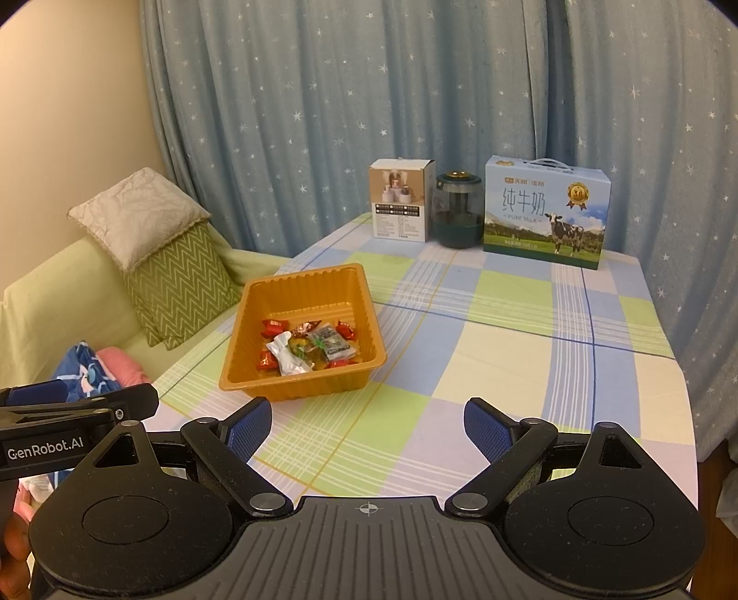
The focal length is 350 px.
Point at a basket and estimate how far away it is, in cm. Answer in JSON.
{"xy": [329, 294], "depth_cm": 62.7}
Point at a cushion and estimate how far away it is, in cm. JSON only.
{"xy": [144, 211], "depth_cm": 101.5}
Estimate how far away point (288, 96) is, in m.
0.933
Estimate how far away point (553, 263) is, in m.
0.682
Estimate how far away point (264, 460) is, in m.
0.383
